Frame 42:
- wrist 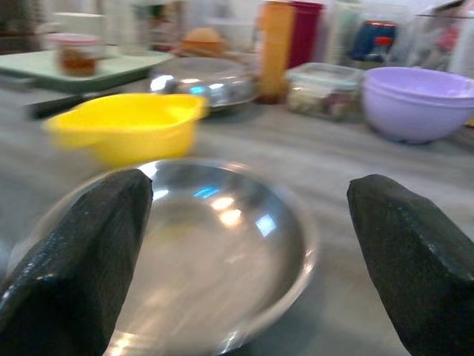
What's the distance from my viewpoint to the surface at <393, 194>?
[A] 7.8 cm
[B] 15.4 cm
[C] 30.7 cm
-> A
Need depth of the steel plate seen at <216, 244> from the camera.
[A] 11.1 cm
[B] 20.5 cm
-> B
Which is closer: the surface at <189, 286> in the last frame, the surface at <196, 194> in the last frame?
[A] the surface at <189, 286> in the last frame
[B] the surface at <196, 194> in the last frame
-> A
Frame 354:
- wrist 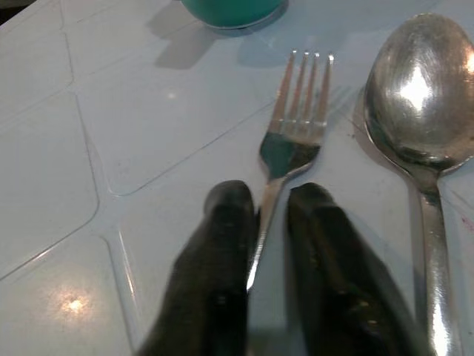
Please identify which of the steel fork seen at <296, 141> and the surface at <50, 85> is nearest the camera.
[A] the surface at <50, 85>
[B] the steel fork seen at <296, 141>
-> B
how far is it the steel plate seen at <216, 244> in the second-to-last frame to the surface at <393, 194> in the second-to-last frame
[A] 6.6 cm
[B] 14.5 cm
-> B
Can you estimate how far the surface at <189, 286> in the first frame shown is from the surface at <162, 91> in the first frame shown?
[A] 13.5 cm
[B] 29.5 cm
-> B
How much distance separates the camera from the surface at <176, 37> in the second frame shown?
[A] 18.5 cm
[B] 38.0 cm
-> A
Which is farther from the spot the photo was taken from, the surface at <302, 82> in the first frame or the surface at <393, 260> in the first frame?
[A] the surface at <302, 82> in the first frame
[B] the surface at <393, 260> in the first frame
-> A
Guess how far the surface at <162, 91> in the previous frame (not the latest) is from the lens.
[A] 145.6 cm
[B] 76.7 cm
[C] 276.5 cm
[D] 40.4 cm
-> D
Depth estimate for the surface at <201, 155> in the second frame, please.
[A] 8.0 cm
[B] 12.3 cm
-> B
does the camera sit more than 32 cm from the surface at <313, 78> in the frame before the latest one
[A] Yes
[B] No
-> A
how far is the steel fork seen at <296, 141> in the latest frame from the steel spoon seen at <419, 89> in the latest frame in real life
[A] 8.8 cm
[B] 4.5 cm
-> B
